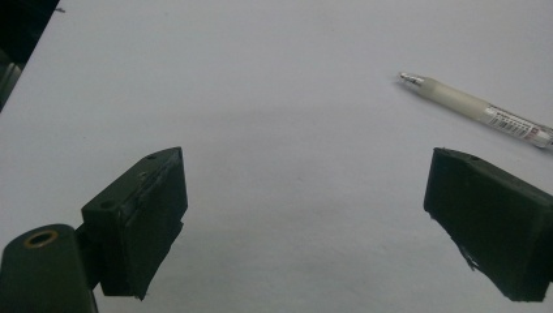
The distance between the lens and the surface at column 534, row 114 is 7.2 in.
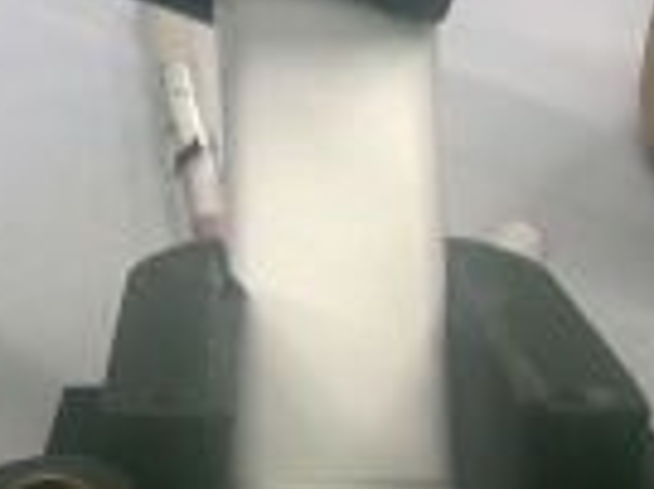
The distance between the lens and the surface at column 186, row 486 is 2.9 in.
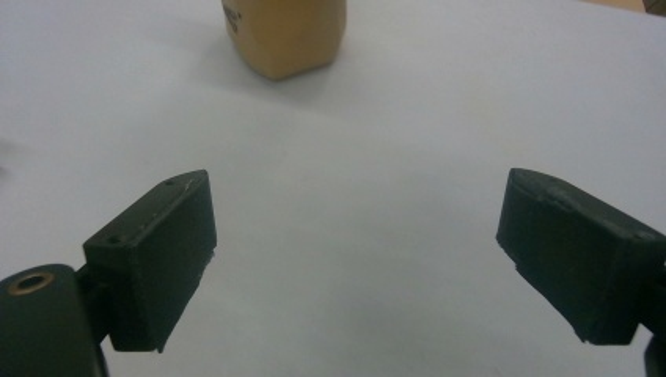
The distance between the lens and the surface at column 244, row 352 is 5.3 in.
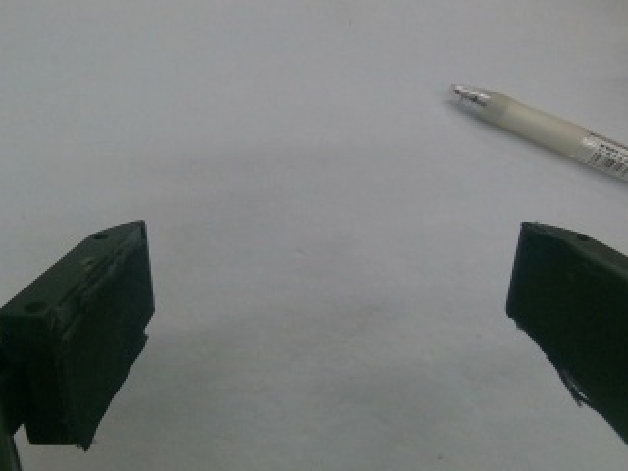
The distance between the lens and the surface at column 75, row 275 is 2.6 in.
